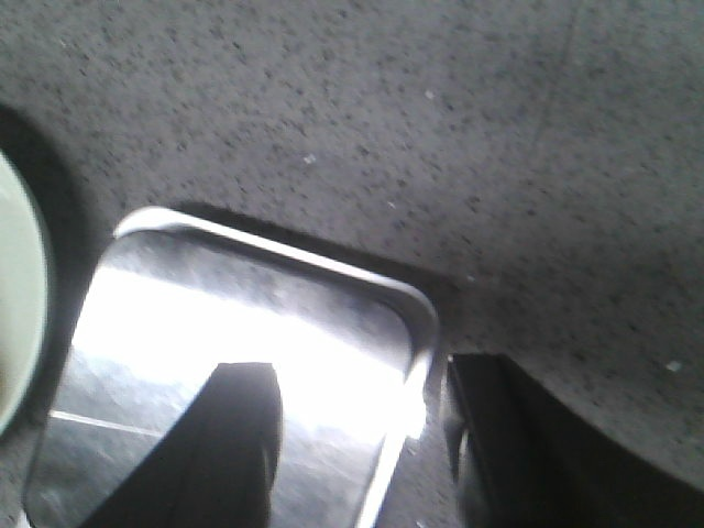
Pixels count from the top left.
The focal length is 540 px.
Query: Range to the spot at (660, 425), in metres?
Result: Its depth is about 0.224 m.
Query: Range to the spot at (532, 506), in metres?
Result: It's roughly 0.069 m from the lens.
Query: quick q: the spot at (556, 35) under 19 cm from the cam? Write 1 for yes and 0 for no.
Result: 0
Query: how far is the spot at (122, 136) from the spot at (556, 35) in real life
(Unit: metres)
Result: 0.203 m
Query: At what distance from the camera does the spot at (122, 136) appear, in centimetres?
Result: Roughly 26.2 cm.
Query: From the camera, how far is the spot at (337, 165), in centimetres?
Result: About 24.6 cm.
